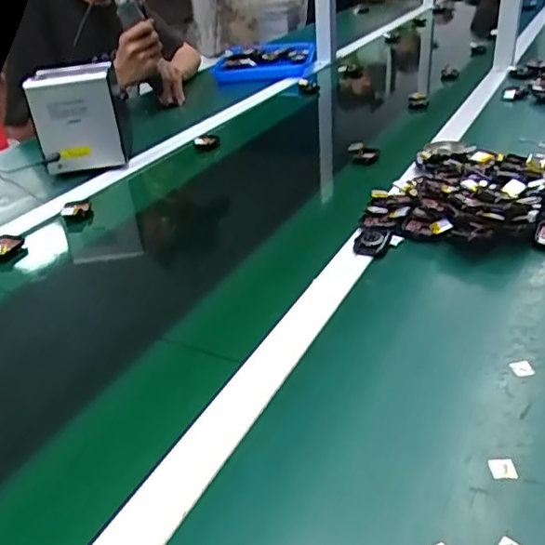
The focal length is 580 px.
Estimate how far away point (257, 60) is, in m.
1.56
